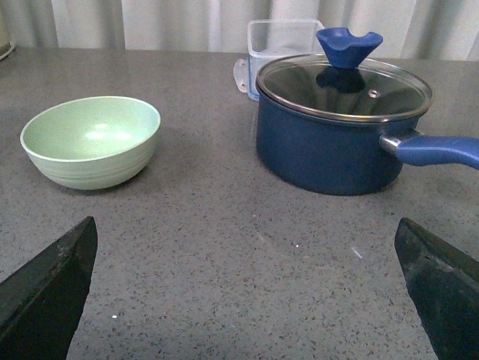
the green bowl width:
124 mm
